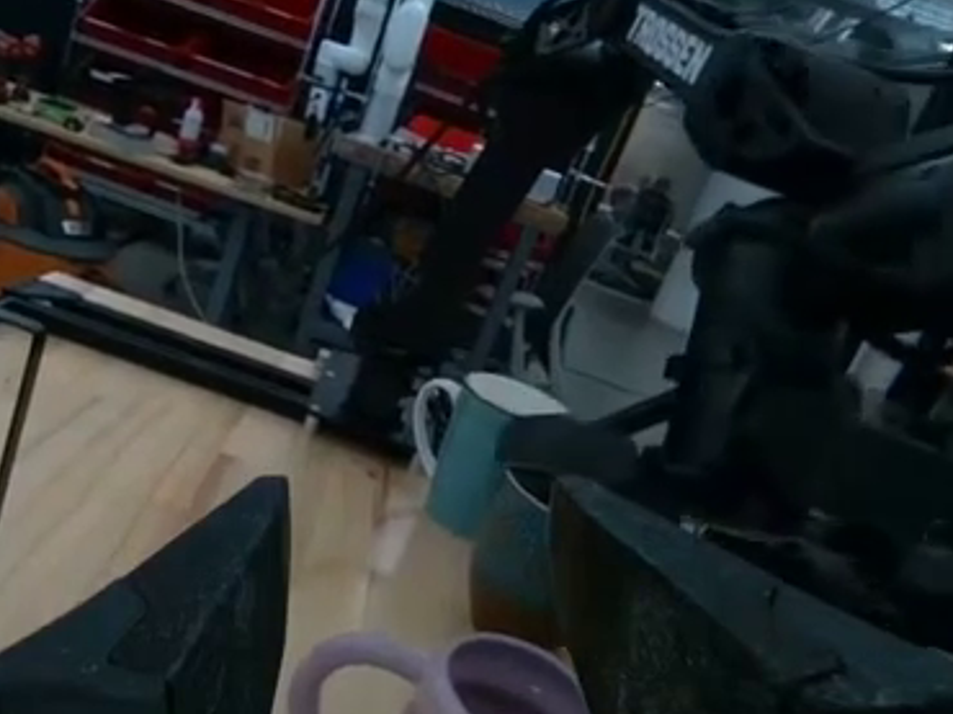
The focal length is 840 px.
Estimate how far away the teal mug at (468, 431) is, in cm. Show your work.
Real span ≈ 11.2 cm
Endpoints: (430, 484), (509, 376)
Apparent span = √((509 − 430)² + (484 − 376)²) = 134 px
Depth = focal length × real span / apparent span = 840 × 11.2 / 134 = 70.2 cm
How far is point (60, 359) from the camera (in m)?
0.751
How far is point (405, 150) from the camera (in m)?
2.617
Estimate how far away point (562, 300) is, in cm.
290.7
